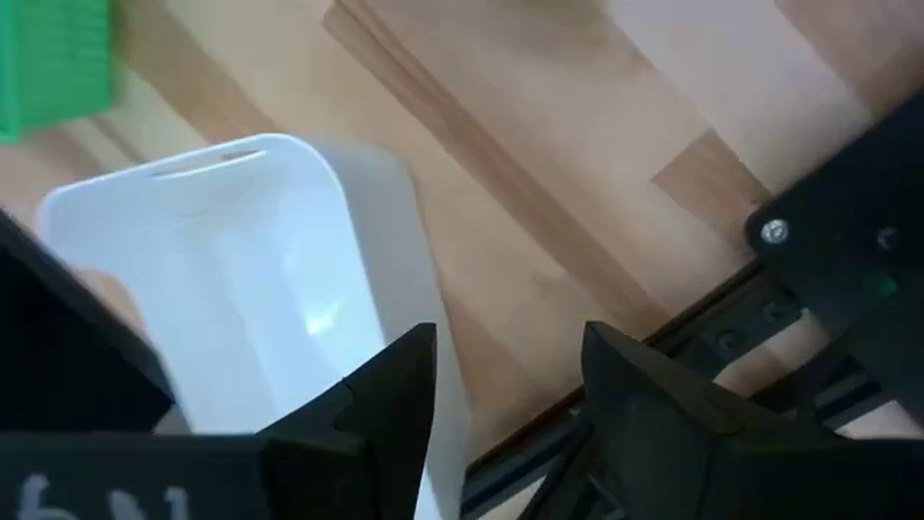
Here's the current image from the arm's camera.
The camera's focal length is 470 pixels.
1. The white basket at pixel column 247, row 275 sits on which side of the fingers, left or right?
left
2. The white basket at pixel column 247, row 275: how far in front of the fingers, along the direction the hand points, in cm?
15.8
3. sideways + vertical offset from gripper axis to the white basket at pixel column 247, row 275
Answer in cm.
left 13.9 and down 4.8
